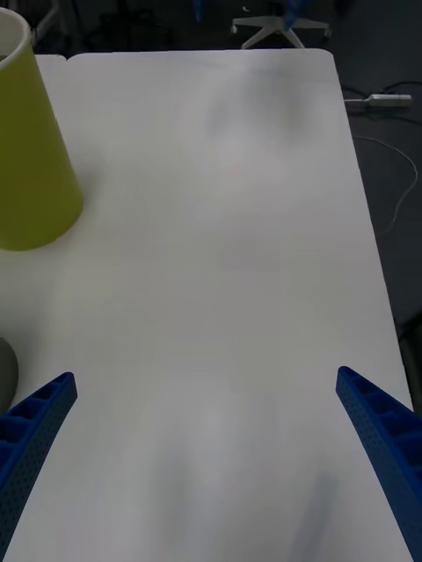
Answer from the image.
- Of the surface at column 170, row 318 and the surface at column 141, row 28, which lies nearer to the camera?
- the surface at column 170, row 318
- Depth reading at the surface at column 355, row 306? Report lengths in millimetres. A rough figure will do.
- around 415mm
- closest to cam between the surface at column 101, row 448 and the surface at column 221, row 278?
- the surface at column 101, row 448
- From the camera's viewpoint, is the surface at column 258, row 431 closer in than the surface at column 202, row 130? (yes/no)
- yes
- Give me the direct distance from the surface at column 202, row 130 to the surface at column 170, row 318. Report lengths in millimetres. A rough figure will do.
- around 373mm
